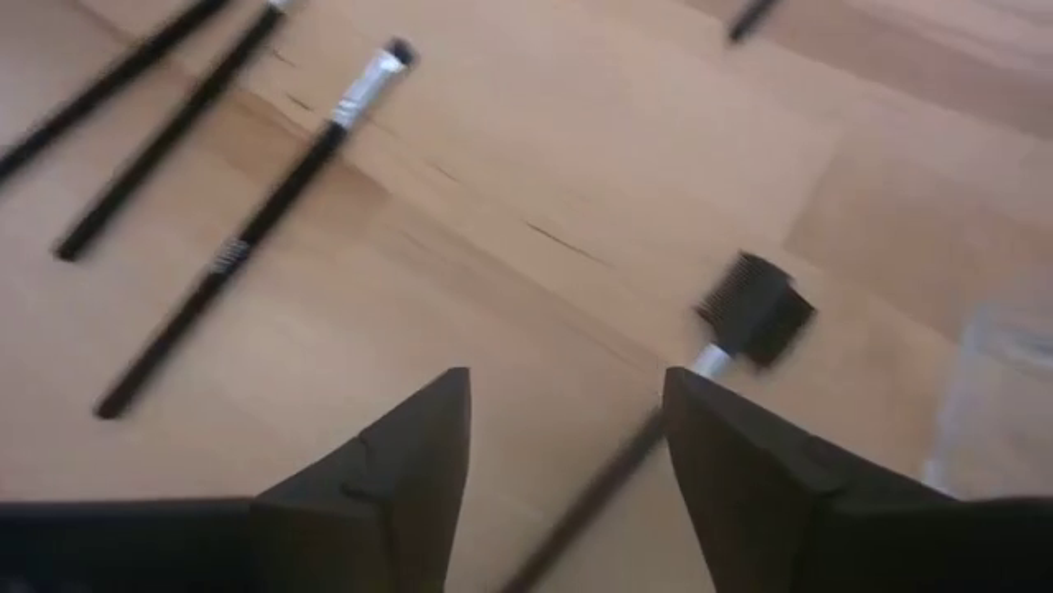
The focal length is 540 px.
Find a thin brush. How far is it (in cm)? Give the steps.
Location: (392, 60)
Opposite edges: (99, 417), (405, 44)
Span in the image = √((405 - 99)² + (417 - 44)²) = 482 px
True span ≈ 14.4 cm
Depth = focal length × true span / span in the image = 540 × 14.4 / 482 = 16.1 cm
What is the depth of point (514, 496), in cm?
13.3
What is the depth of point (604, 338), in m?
0.145
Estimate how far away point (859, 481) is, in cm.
6.3
